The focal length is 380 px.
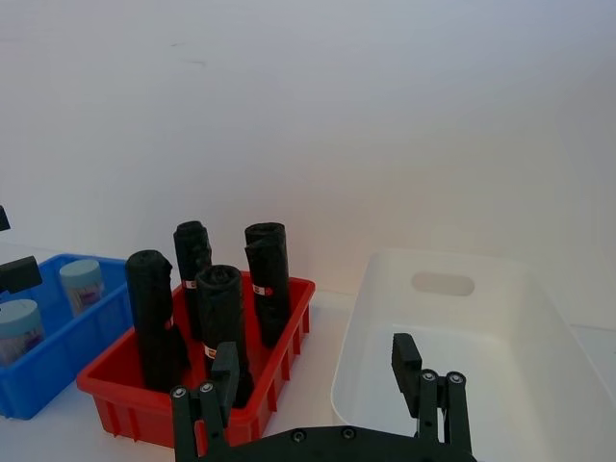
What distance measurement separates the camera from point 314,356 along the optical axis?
47.8 cm

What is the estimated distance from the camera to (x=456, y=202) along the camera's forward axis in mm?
513

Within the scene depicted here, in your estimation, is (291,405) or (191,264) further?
(191,264)

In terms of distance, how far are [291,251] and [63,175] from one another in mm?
449

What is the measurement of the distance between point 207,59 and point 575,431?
59.4 cm

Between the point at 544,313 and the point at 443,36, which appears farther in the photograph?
the point at 443,36

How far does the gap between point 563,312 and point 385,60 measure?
1.395 feet

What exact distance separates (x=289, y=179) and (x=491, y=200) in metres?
0.282

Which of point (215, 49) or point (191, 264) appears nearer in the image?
point (191, 264)

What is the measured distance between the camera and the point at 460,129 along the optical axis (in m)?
0.479

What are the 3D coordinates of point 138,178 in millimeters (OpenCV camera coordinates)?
(-289, -91, 647)

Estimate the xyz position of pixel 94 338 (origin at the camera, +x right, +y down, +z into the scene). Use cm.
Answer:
(-26.0, 13.1, 46.2)

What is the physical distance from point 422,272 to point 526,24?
12.22 inches

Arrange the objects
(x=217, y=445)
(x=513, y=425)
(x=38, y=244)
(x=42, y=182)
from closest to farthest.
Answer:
(x=217, y=445), (x=513, y=425), (x=42, y=182), (x=38, y=244)

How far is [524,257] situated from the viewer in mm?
515

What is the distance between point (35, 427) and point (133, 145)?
1.377ft

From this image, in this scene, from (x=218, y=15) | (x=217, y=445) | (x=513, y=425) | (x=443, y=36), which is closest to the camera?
(x=217, y=445)

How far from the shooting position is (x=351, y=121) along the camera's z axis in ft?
1.685

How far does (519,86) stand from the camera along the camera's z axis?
1.453 ft

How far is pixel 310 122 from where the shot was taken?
53.0 cm

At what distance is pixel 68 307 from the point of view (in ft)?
1.899

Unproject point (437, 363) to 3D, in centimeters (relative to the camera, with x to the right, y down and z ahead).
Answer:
(15.9, 16.0, 45.8)

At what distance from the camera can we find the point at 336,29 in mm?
477
